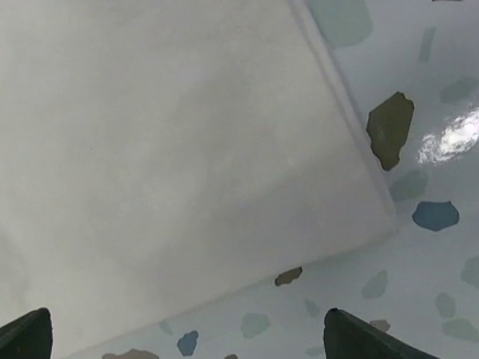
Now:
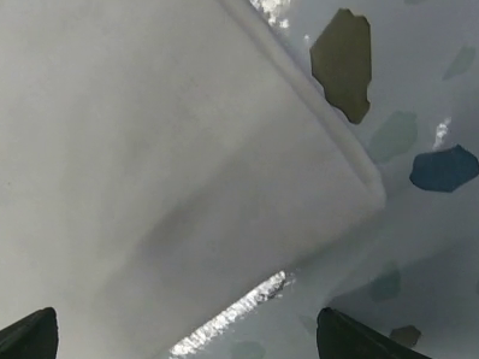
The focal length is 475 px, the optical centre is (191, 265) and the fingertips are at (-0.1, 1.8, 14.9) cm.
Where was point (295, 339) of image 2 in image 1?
[297, 317]
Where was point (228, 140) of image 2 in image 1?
[293, 160]
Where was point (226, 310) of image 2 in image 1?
[248, 287]
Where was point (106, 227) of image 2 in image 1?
[170, 205]
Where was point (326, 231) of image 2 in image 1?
[345, 241]
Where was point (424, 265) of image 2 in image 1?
[405, 278]
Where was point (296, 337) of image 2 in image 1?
[298, 316]
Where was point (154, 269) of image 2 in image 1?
[201, 246]
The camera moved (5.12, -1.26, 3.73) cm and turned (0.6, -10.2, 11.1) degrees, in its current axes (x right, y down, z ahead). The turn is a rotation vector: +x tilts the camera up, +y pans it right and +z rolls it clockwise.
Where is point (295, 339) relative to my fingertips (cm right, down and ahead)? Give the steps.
Same point in image 1: (297, 317)
Lens distortion: small
Without the rotation = (297, 317) rotated by (-0.6, 10.2, -11.1) degrees = (399, 294)
Disparity in x = 399 - 295 = 104 px
Pixels from centre = 399 - 191 = 208 px
Depth = (focal length * move right - pixels from centre * move ahead) / disparity = (475 * 5.12 - 208 * 3.73) / 104 = (2432 - 775.84) / 104 = 1656.16 / 104 = 15.9 cm
Right of the camera = (x - centre x) * depth / focal length = (295 - 191) * 15.9 / 475 = 3.5 cm
Down from the camera = (y - centre y) * depth / focal length = (339 - 265) * 15.9 / 475 = 2.5 cm
From the fingertips = (right, down, depth) - fingertips = (3.5, 2.5, 15.9) - (-0.1, 1.8, 14.9) = (3.6, 0.7, 1.0) cm
Between the fingers? maybe
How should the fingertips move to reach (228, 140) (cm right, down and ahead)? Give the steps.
Same point in image 1: (293, 160)
Lens distortion: small
Without the rotation = (293, 160) rotated by (-0.6, 10.2, -11.1) degrees = (362, 133)
Disparity in x = 362 - 228 = 134 px
Pixels from centre = 362 - 191 = 171 px
Depth = (focal length * move right - pixels from centre * move ahead) / disparity = (475 * 5.12 - 171 * 3.73) / 134 = (2432 - 637.83) / 134 = 1794.17 / 134 = 13.4 cm
Right of the camera = (x - centre x) * depth / focal length = (228 - 191) * 13.4 / 475 = 1.0 cm
Down from the camera = (y - centre y) * depth / focal length = (140 - 265) * 13.4 / 475 = -3.5 cm
From the fingertips = (right, down, depth) - fingertips = (1.0, -3.5, 13.4) - (-0.1, 1.8, 14.9) = (1.1, -5.3, -1.5) cm
Between the fingers? no
